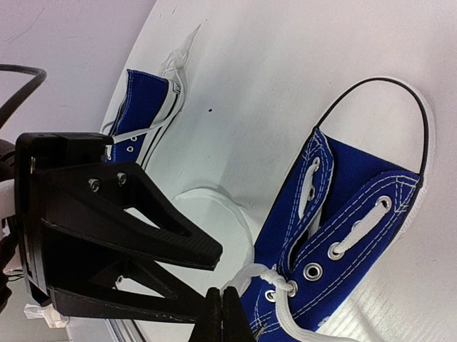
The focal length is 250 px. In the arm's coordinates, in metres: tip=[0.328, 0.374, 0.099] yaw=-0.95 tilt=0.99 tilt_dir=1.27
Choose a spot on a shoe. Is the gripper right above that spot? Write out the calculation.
Shoe: at (354, 188)
Spot straight below the gripper: (277, 280)
Offset right in the picture ≈ 0.041 m
Offset up in the picture ≈ 0.047 m
Picture right, in the arm's axes = (cos(yaw), sin(yaw)) = (cos(-0.95), sin(-0.95)) = (0.582, -0.813)
Picture up, in the arm's axes = (-sin(yaw), cos(yaw)) = (0.813, 0.582)
Move = offset right × picture right + offset up × picture up = 0.041 × (0.582, -0.813) + 0.047 × (0.813, 0.582) = (0.062, -0.006) m
Target = tip + move = (0.328, 0.374) + (0.062, -0.006) = (0.390, 0.368) m
Distance to move = √(0.062² + (-0.006)²) = 0.062 m
Lined up (within 0.02 m)? 0.062 ≥ 0.02, so no
